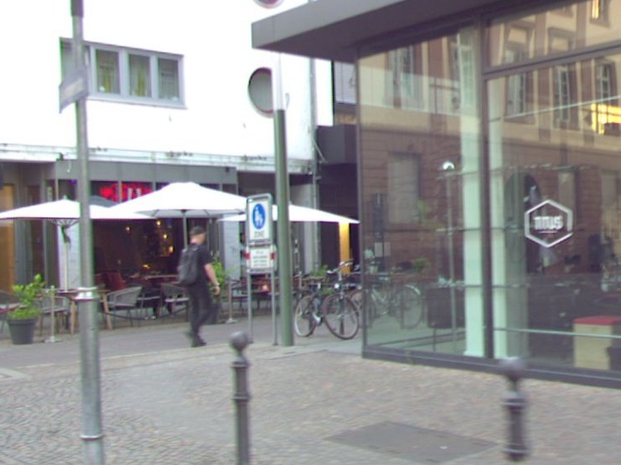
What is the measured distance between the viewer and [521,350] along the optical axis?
8872 millimetres

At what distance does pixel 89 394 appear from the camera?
9319 millimetres

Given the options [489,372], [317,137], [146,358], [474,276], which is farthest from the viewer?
[317,137]

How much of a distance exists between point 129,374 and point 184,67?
12.6m

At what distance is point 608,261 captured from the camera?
1142cm

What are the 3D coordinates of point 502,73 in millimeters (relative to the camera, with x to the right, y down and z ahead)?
(1974, -1588, 8482)

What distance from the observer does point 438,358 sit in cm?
928

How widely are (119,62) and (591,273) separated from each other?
14842 mm

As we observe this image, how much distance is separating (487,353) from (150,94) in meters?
14.2

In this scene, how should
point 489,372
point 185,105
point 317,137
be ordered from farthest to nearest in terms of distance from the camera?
point 317,137 > point 185,105 > point 489,372

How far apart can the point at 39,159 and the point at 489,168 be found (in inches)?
526

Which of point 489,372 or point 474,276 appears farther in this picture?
point 474,276

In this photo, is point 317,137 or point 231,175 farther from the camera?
point 317,137

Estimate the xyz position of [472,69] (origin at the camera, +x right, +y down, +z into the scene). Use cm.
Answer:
(185, -181, 946)

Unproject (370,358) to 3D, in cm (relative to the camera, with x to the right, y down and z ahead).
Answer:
(75, 148, 1022)

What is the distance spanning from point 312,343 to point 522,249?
4.53 metres

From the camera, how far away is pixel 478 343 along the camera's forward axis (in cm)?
938

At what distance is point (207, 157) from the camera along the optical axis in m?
22.0

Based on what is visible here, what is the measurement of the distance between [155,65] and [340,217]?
20.7ft

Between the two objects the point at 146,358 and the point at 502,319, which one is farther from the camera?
the point at 146,358

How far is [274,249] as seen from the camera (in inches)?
493

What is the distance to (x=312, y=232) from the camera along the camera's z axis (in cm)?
2375

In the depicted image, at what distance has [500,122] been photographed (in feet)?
29.8
